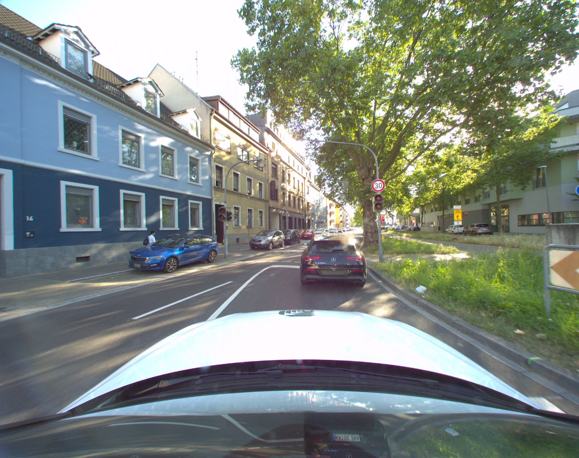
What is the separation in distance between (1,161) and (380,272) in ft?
44.8

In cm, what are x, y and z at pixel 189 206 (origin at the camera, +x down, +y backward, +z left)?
(-150, -1551, 748)

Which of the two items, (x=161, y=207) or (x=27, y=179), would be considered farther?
(x=161, y=207)

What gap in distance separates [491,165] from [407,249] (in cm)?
1554

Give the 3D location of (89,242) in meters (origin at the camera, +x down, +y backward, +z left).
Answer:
(0.68, -9.95, 9.36)

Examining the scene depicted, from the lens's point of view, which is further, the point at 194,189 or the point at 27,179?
the point at 194,189

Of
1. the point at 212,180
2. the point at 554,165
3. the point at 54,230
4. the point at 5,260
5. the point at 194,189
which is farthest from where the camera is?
the point at 554,165

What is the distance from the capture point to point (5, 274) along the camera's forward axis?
7.72 meters

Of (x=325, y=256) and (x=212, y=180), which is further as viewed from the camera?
(x=212, y=180)

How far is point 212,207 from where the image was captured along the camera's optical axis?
1757 centimetres

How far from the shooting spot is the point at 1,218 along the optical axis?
301 inches

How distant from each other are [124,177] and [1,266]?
18.6ft

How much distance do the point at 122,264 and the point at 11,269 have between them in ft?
10.5

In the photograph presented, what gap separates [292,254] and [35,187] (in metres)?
11.8

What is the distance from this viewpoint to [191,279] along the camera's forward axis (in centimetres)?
744

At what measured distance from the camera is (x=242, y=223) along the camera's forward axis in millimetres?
21904

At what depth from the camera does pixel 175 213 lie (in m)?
14.4

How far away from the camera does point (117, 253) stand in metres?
11.0

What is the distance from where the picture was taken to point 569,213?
2126 centimetres

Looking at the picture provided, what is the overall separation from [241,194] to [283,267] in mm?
14829

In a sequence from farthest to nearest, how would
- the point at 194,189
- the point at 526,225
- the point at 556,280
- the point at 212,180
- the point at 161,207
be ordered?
1. the point at 526,225
2. the point at 212,180
3. the point at 194,189
4. the point at 161,207
5. the point at 556,280

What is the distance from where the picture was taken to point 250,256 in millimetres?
13895

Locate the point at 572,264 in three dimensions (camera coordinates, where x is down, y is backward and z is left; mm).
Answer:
(485, -2887, -3721)
